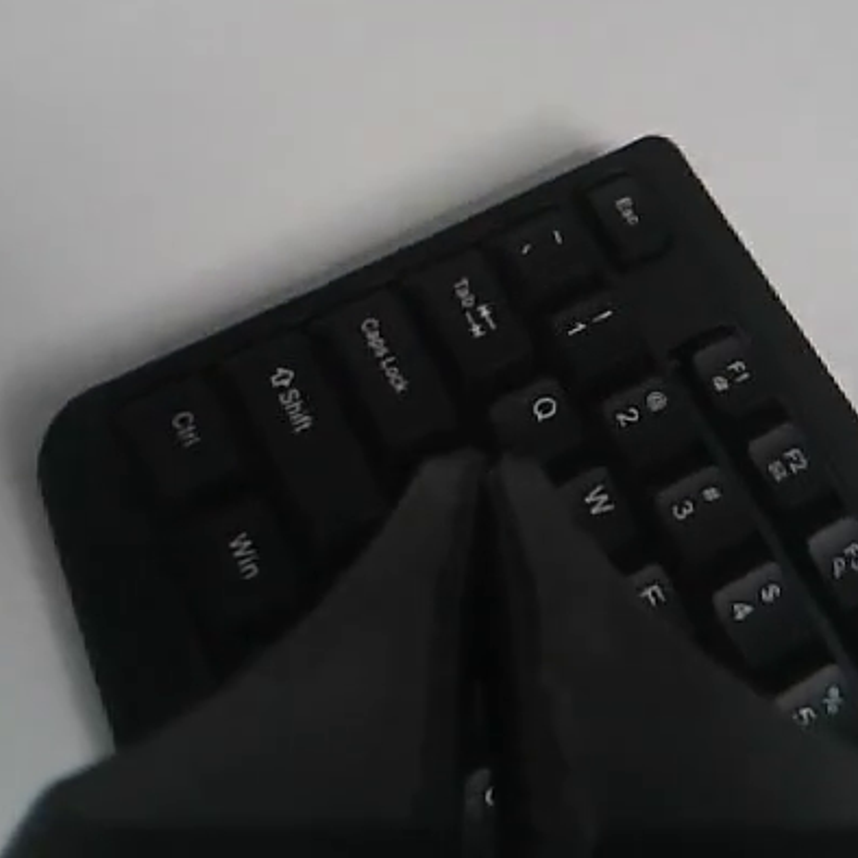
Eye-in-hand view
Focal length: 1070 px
(1) To get my fingers lined up with the keyboard @ (x=295, y=401), which way and how far do I move sideways? Roughly is fine.
Solution: left by 3 cm
(2) If the gripper moves 3.4 cm in the direction it points, is it still short of the keyboard @ (x=295, y=401), or not? True or false?
Solution: true
